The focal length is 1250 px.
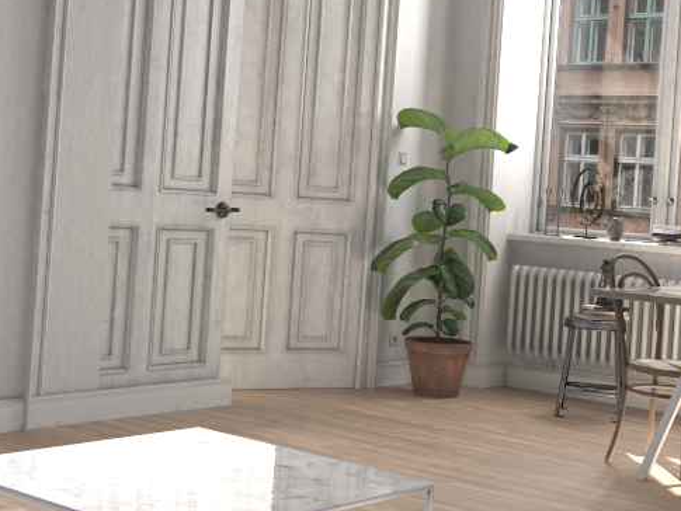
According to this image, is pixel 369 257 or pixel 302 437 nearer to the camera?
pixel 302 437

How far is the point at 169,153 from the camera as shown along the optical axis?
605 centimetres

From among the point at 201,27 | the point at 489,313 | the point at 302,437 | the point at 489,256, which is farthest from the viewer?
the point at 489,313

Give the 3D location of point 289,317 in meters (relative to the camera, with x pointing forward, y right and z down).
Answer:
(7.03, -0.28, 0.35)

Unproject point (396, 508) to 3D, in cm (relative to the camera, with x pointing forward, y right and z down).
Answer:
(445, 20, 90)

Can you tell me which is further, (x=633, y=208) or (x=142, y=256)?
(x=633, y=208)

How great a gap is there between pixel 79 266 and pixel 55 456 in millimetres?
2571

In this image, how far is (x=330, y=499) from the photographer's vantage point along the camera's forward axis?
9.47ft

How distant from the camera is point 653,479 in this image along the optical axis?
519 centimetres

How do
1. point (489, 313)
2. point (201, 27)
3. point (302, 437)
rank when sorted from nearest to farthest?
1. point (302, 437)
2. point (201, 27)
3. point (489, 313)

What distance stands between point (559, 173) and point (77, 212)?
334 centimetres

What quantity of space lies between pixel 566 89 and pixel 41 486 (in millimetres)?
5513

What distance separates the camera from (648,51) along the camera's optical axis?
7.35m

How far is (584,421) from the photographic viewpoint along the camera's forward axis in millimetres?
6533

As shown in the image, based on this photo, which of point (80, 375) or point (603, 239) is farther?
point (603, 239)

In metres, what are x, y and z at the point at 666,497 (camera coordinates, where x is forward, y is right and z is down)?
(4.87, 1.28, 0.95)

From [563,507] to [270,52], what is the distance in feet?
10.8

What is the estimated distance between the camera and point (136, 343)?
597 cm

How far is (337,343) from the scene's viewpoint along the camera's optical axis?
7174 millimetres

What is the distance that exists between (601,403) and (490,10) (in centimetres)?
243

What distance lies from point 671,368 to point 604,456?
559 mm

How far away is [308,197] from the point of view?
23.0 ft

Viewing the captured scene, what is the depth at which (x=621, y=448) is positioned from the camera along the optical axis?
19.2 feet
